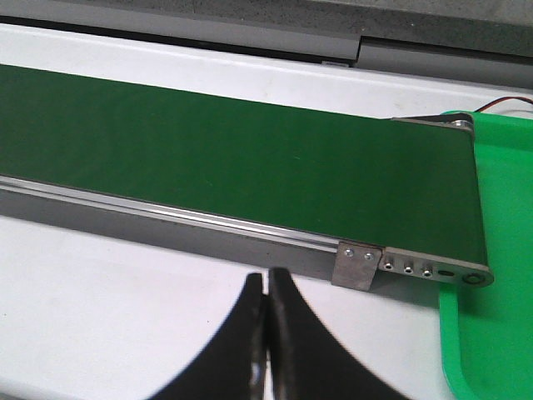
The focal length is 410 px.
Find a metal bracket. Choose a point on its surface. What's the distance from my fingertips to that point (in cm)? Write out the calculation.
Where the fingertips would meet: at (274, 302), depth ≈ 11.7 cm
Metal bracket: at (358, 260), depth ≈ 32.5 cm
Ahead = object depth − fingertip depth = 32.5 − 11.7 = 20.8 cm
Right of the fingertips ≈ 7.2 cm
Down from the fingertips ≈ 2.3 cm
Straight-line distance = √(ahead² + right² + down²) = √(20.8² + 7.2² + 2.3²) = 22.1 cm
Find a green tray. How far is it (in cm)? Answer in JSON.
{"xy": [487, 321], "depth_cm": 34.3}
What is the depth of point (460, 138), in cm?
38.4
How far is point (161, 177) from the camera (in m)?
0.36
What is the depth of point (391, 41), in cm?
53.8
